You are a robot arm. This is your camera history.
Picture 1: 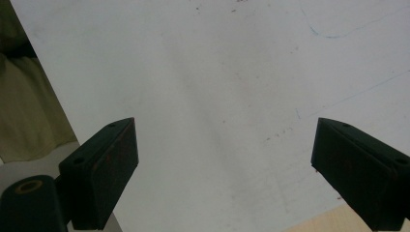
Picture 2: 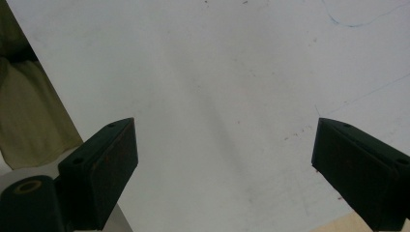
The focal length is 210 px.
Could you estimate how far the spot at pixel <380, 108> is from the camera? 0.236 m
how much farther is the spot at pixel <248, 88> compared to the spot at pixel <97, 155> 0.167 m
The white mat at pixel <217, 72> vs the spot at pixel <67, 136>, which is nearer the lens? the white mat at pixel <217, 72>
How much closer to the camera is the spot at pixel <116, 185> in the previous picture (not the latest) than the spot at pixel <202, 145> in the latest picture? 0.159 m
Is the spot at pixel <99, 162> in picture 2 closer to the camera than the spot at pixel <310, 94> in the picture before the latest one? yes
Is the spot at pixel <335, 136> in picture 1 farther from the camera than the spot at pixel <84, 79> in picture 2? no
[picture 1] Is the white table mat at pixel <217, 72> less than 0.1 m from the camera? no
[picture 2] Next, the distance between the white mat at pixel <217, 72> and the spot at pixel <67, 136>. 0.281 m
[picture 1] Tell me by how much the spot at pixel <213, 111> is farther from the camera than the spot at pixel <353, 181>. 0.174 m
